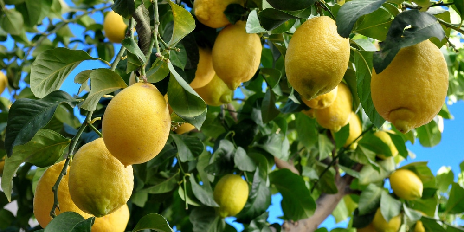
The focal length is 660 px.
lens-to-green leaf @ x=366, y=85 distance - 26.5 inches.
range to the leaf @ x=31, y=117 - 24.7 inches.
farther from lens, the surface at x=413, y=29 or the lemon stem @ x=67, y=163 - The lemon stem @ x=67, y=163.
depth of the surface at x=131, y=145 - 22.9 inches.
